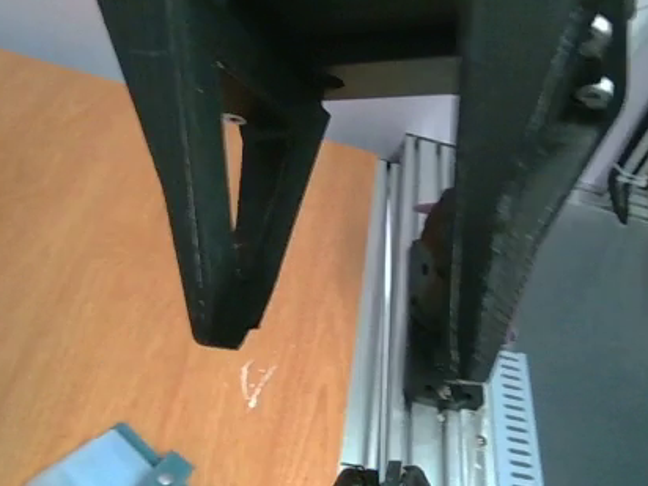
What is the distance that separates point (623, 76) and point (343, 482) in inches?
3.84

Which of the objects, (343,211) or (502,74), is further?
(343,211)

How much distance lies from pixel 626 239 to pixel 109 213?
1.968ft

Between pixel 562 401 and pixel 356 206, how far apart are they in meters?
0.296

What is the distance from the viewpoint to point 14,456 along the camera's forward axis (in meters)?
0.411

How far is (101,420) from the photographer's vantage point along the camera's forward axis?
441 millimetres

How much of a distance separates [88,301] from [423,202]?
0.379 metres

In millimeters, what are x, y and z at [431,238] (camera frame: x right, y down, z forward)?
(89, -4, 504)

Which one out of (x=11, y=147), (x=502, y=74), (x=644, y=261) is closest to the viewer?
(x=502, y=74)

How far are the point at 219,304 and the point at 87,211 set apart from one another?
49.7cm

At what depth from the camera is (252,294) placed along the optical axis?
0.146 m

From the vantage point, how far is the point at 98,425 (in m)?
0.437

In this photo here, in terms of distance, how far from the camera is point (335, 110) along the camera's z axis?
79.5cm

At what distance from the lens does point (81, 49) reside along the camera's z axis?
777 millimetres

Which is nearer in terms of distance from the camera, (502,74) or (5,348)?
(502,74)

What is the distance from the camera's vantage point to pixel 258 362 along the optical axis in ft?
1.656

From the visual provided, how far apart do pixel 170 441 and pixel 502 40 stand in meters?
0.410

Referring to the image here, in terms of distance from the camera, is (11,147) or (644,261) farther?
(644,261)

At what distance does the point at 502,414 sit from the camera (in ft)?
1.679

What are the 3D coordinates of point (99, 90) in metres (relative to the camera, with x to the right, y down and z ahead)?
(-0.253, -0.172, 0.733)

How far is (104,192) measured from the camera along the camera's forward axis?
61.2 centimetres

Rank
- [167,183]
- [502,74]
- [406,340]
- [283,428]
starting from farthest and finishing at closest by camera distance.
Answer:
[406,340] → [283,428] → [167,183] → [502,74]

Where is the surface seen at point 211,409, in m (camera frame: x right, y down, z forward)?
(-0.084, 0.126, 0.464)
